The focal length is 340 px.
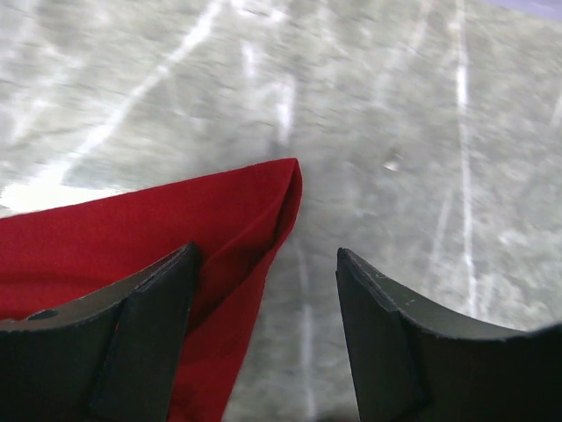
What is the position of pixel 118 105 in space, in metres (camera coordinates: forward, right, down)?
(0.144, -0.068, -0.045)

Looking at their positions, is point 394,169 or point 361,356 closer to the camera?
point 361,356

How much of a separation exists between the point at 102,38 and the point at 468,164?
0.189 m

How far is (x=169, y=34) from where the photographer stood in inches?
5.82

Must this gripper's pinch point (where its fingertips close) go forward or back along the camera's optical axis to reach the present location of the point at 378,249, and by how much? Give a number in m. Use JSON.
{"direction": "forward", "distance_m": 0.027}

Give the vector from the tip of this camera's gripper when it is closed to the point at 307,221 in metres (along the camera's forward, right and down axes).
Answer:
(0.017, 0.019, -0.014)

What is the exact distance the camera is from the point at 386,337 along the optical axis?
0.080m

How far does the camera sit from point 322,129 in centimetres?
16.6

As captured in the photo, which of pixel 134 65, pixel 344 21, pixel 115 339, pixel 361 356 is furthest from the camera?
pixel 344 21

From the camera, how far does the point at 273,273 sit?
0.164 m

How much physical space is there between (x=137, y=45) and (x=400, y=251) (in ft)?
0.518

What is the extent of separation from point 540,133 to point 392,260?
119 mm

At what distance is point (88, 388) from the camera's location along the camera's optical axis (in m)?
0.067

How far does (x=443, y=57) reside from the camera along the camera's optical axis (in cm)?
18.0

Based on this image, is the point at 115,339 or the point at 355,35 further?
the point at 355,35

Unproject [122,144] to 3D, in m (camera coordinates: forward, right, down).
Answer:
(0.145, -0.067, -0.029)

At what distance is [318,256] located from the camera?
16.9cm

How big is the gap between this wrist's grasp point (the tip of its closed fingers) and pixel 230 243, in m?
0.019

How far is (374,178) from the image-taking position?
0.174 metres

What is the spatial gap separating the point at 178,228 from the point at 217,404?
84 millimetres

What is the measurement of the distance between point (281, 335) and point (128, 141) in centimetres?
11.3

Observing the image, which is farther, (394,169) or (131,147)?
(394,169)

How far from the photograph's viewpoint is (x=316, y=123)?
16.5 cm

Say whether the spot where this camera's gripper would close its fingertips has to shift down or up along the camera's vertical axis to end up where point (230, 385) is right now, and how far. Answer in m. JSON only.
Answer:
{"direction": "down", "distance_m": 0.063}

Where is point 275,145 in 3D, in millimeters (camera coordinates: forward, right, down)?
(161, -2, -32)

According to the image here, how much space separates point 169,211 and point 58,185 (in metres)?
0.045

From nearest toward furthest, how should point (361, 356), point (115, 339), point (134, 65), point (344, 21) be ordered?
point (115, 339), point (361, 356), point (134, 65), point (344, 21)
